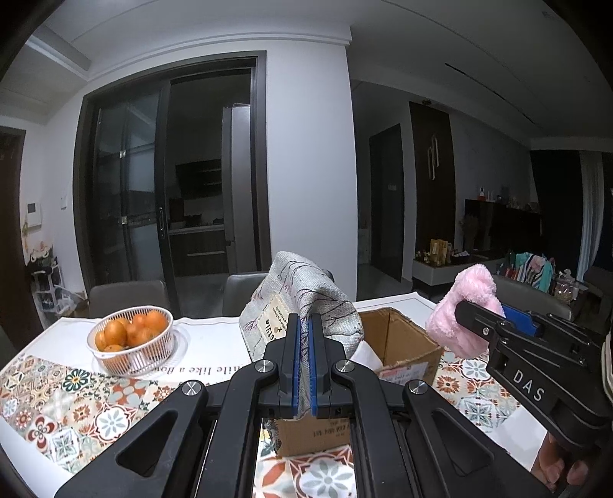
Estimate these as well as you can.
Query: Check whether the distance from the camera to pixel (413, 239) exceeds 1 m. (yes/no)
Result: Yes.
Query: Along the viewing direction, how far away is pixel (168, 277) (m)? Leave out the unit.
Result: 1.50
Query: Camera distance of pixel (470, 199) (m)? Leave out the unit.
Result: 2.53
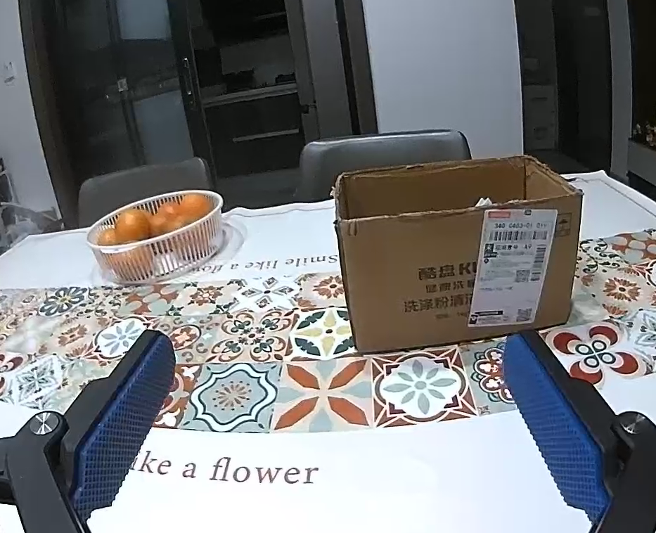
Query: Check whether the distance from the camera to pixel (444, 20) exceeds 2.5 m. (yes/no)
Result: No.
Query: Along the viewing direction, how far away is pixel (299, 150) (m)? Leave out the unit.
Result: 3.51
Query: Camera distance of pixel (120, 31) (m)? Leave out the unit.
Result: 1.55
